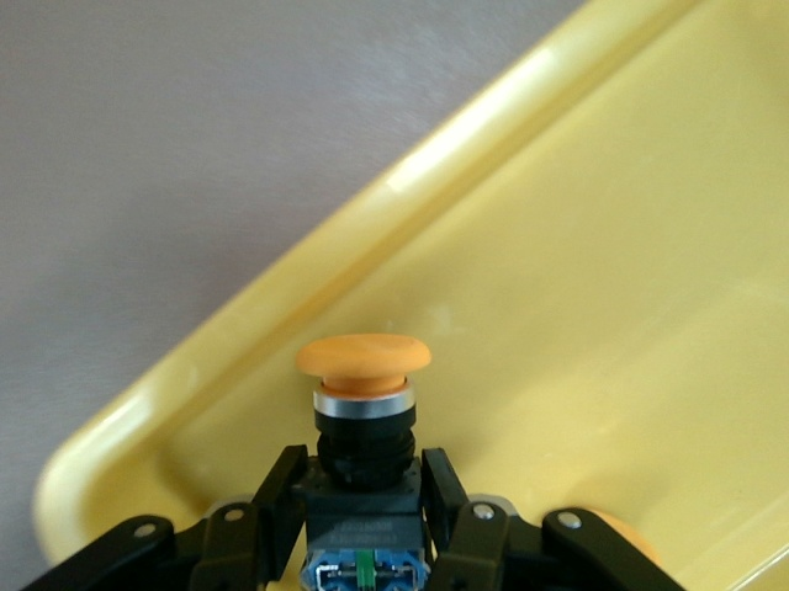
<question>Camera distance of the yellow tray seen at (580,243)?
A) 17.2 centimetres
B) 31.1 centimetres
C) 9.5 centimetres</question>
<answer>A</answer>
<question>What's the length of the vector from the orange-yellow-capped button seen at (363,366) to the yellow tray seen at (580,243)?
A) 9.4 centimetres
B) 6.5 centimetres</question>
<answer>A</answer>
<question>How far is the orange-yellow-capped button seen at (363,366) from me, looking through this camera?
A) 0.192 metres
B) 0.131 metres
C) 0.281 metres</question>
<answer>B</answer>
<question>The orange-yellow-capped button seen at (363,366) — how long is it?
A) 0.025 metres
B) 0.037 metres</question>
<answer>B</answer>
